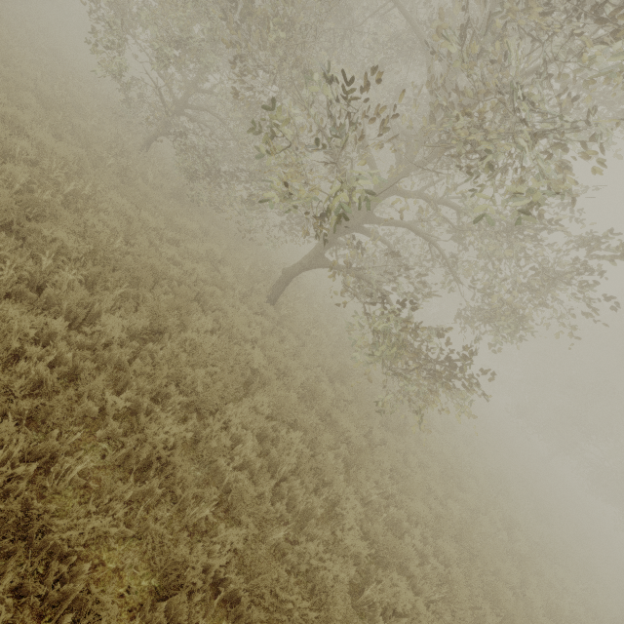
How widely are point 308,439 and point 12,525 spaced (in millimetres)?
4668

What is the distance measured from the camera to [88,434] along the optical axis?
3926 millimetres

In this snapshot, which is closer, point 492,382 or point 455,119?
point 455,119

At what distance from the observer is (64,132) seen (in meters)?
9.09

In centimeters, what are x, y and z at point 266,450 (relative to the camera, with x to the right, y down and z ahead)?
(-83, 256, 574)

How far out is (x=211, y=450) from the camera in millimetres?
4785

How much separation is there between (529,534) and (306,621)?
518 inches

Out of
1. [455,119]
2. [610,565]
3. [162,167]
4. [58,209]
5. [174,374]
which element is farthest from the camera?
[610,565]

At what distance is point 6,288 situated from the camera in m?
4.38

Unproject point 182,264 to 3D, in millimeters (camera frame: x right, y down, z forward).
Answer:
(-3503, -1282, 8461)

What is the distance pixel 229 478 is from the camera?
4.57 metres

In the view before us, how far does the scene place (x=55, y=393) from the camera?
3668 millimetres

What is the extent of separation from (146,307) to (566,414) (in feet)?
93.4

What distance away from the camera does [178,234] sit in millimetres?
9469

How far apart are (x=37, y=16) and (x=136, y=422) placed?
25.3m

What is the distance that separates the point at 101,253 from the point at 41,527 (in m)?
4.21

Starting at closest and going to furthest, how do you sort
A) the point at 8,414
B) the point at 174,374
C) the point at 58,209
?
the point at 8,414 → the point at 174,374 → the point at 58,209

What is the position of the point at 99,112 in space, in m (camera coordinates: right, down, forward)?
(-8.10, -7.61, 11.91)

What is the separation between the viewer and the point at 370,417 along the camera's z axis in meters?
9.77

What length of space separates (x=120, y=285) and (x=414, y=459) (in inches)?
334

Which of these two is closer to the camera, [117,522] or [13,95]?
[117,522]

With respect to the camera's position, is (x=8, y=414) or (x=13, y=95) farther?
(x=13, y=95)

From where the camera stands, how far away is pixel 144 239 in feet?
24.8
